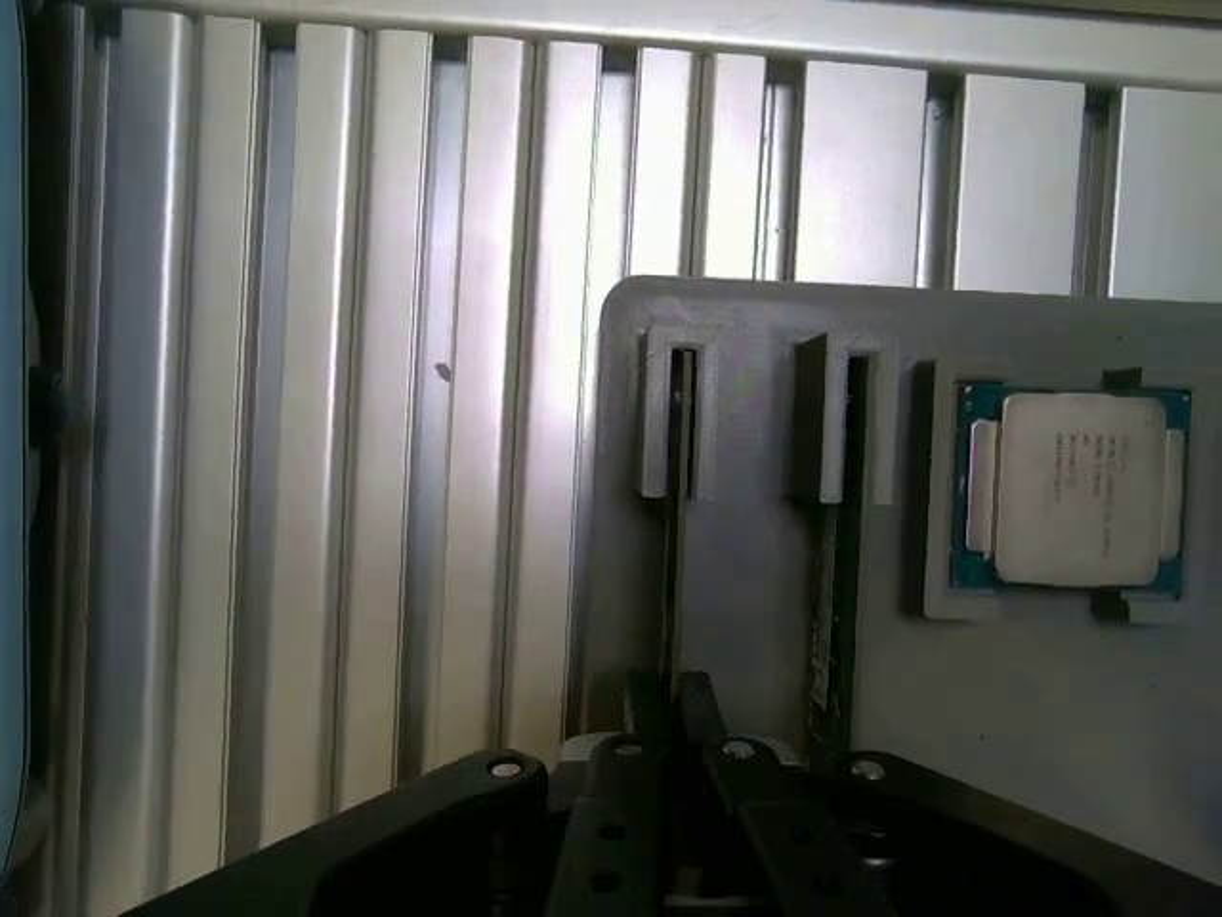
What's the depth of the slatted metal table located at (384, 480) in this frame? 18.0 centimeters from the camera.
What is the true 3D distance from the slatted metal table located at (384, 480) to the ram located at (671, 572)? It's about 7.1 centimeters.
the processor located at (1075, 488) how wide My estimate is 5.2 centimeters.
What distance separates the processor located at (1075, 488) from the camera? The depth is 16.5 centimeters.
What's the straight distance from the processor located at (1075, 488) over to the grey holder located at (745, 480)? Estimated: 7.2 centimeters.
